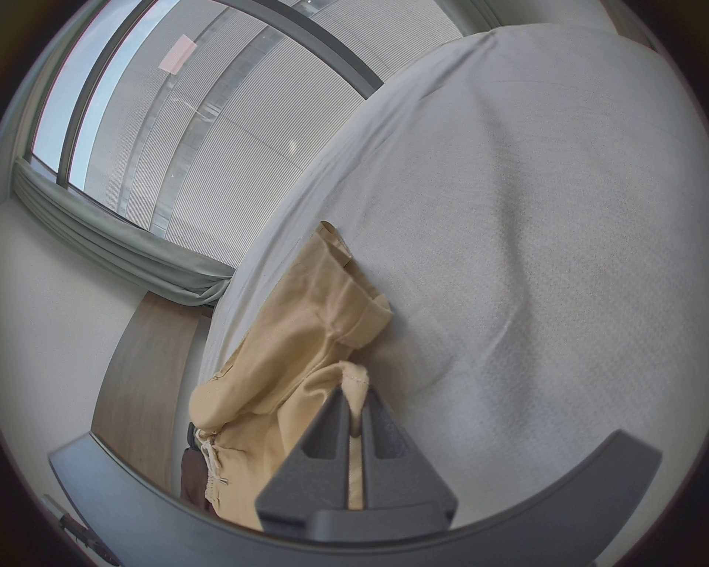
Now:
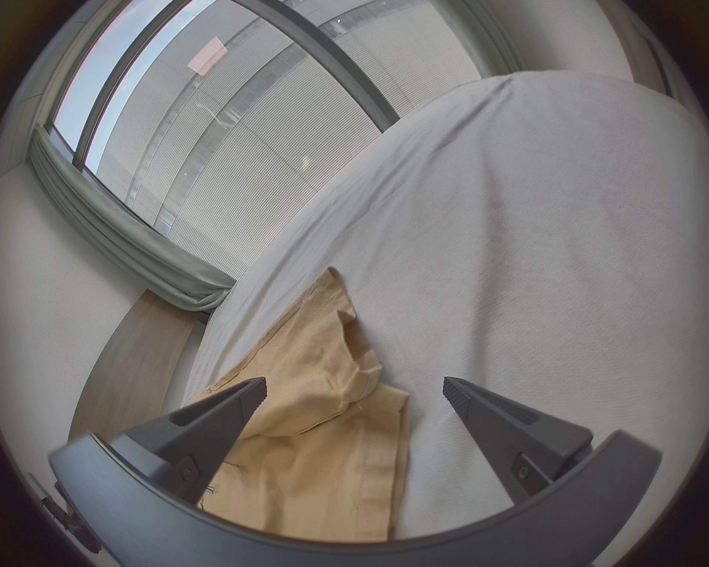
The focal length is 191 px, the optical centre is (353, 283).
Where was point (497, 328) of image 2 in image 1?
[528, 234]
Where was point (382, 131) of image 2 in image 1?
[367, 97]
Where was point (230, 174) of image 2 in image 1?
[216, 162]
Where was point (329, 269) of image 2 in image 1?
[322, 223]
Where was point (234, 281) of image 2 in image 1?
[233, 270]
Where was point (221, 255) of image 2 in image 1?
[217, 246]
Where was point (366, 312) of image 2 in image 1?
[367, 255]
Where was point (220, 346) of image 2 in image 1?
[224, 334]
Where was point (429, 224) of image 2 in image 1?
[427, 155]
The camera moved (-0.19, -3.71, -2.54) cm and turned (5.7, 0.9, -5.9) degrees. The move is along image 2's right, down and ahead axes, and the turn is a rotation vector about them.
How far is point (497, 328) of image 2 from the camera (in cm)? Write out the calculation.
Same point in image 1: (528, 234)
Lens distortion: too large to triangulate
Estimated depth ≈ 10.3 cm
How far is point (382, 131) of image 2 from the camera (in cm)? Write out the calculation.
Same point in image 1: (367, 97)
Lens distortion: too large to triangulate
Estimated depth ≈ 88.5 cm
